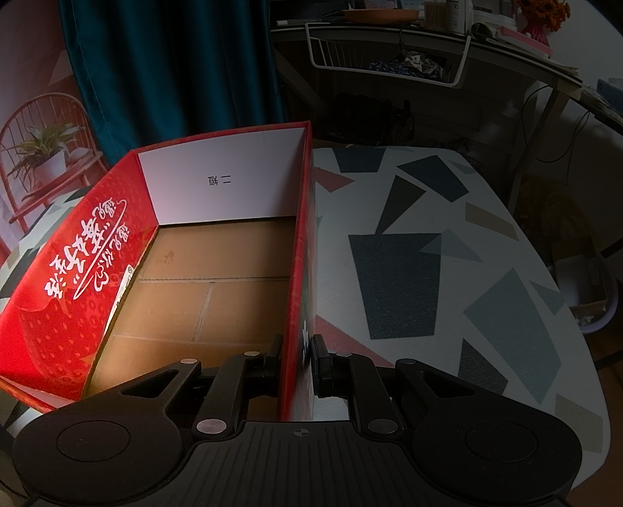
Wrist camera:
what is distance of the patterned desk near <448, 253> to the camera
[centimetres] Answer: About 30.7 centimeters.
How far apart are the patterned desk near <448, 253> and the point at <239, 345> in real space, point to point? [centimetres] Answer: About 24.8 centimeters.
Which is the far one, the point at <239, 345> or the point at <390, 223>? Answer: The point at <390, 223>.
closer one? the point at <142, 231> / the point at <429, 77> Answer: The point at <142, 231>.
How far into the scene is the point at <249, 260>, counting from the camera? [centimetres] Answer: About 31.5 centimeters.
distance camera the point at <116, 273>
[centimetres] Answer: About 27.4 centimeters.
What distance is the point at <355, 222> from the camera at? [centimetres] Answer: About 35.6 centimeters.
